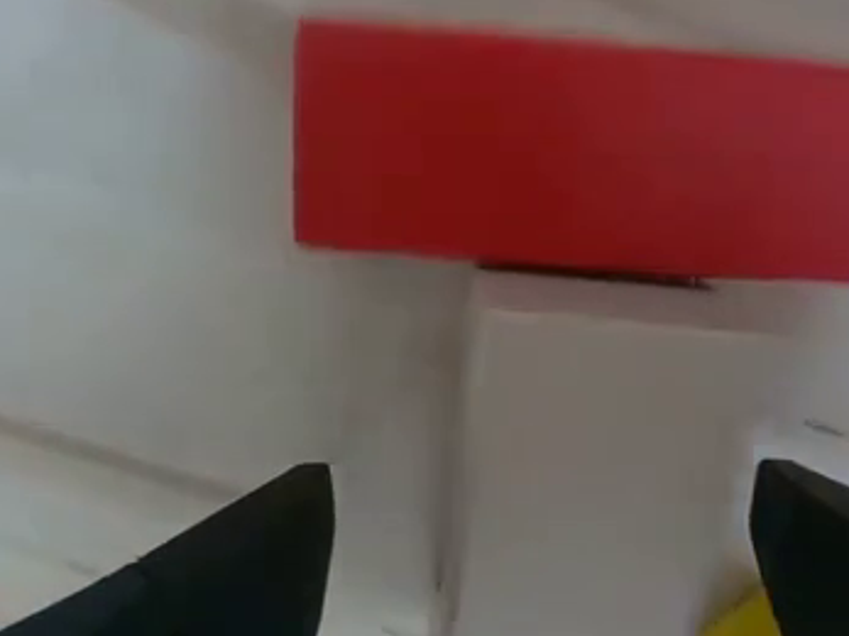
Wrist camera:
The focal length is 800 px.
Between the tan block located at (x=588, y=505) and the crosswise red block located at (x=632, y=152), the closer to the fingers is the tan block.
